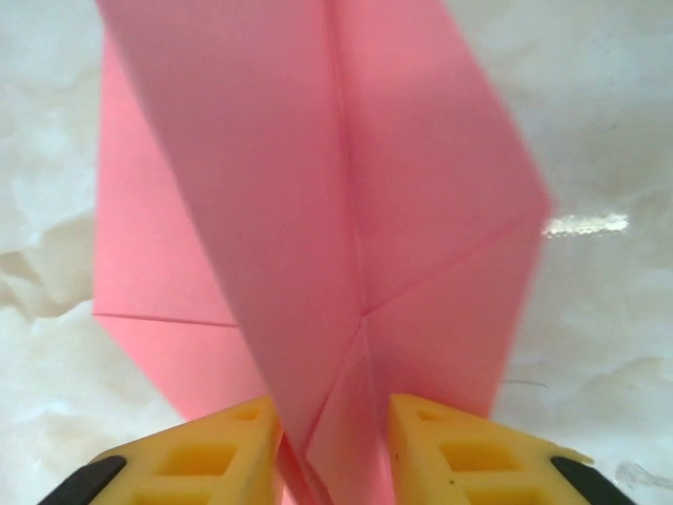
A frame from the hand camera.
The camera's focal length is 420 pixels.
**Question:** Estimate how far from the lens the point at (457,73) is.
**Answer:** Roughly 9.7cm.

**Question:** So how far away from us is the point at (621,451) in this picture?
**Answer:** I'd say 10.5cm.

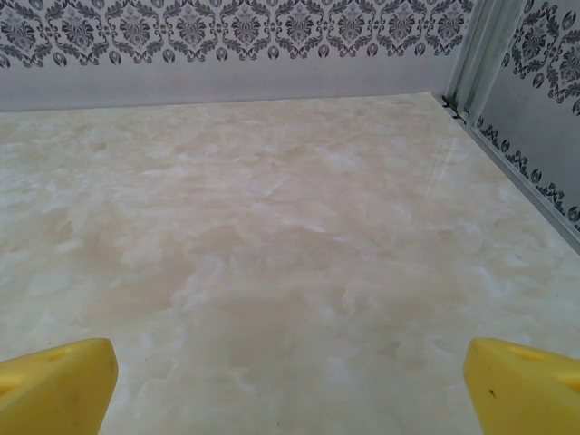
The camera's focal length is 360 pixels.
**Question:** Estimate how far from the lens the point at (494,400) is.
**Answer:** Roughly 8.1cm.

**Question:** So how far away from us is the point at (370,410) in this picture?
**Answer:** I'd say 18.3cm.

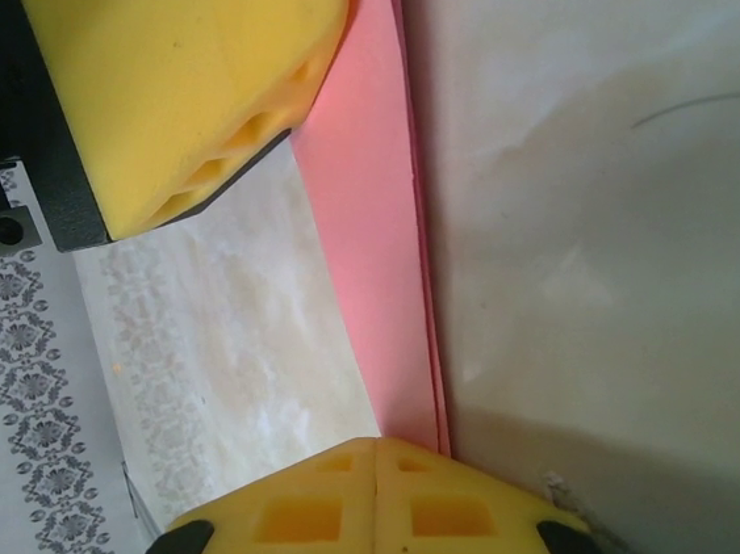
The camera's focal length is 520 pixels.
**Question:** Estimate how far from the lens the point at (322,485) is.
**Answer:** Roughly 7.3cm.

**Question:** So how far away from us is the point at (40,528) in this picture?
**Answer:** I'd say 59.2cm.

